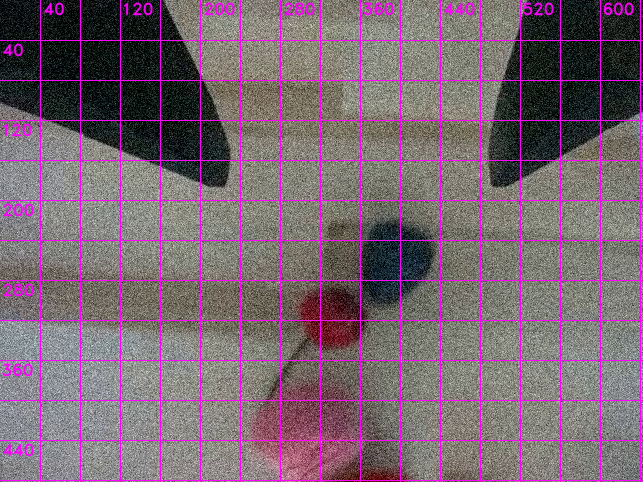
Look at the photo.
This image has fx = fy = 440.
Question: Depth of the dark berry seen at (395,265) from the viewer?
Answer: The dark berry seen at (395,265) sits about 13.9 cm away.

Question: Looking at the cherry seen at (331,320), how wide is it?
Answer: About 2.0 cm, judging by the image.

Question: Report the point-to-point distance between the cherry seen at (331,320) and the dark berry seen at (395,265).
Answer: Roughly 2.6 cm.

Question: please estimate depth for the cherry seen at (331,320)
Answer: Somewhere near 13.2 cm.

